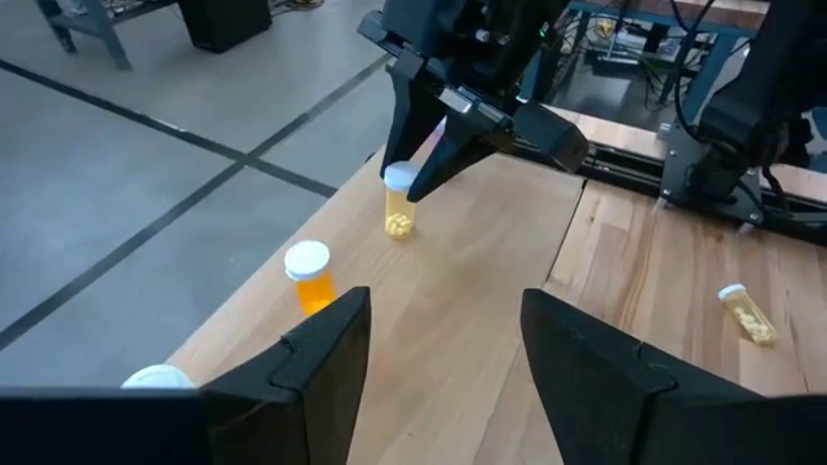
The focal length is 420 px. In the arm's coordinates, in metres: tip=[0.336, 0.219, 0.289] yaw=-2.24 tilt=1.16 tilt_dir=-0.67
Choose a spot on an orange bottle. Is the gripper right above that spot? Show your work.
Orange bottle: at (310, 278)
Where the gripper would land: below the picture
Error right in the picture ≈ -0.072 m
Error up in the picture ≈ 0.093 m
Picture right, in the arm's axes = (cos(yaw), sin(yaw)) = (cos(-2.24), sin(-2.24)) = (-0.620, -0.784)
Picture up, in the arm's axes = (-sin(yaw), cos(yaw)) = (0.784, -0.620)
Move = error right · picture right + error up · picture up = -0.072 · (-0.620, -0.784) + 0.093 · (0.784, -0.620) = (0.118, -0.001) m
Goal = tip + move = (0.336, 0.219) + (0.118, -0.001) = (0.454, 0.218) m
Distance to move = √(0.118² + (-0.001)²) = 0.118 m
Lined up (within 0.02 m)? 0.118 ≥ 0.02, so no
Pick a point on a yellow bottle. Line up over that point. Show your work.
Yellow bottle: at (401, 217)
Where the gripper would land: below the picture
Error right in the picture ≈ -0.023 m
Error up in the picture ≈ 0.188 m
Picture right, in the arm's axes = (cos(yaw), sin(yaw)) = (cos(-2.24), sin(-2.24)) = (-0.620, -0.784)
Picture up, in the arm's axes = (-sin(yaw), cos(yaw)) = (0.784, -0.620)
Move = error right · picture right + error up · picture up = -0.023 · (-0.620, -0.784) + 0.188 · (0.784, -0.620) = (0.162, -0.099) m
Goal = tip + move = (0.336, 0.219) + (0.162, -0.099) = (0.498, 0.120) m
Distance to move = √(0.162² + (-0.099)²) = 0.190 m
Lined up before the move (within 0.02 m)? 0.190 ≥ 0.02, so no
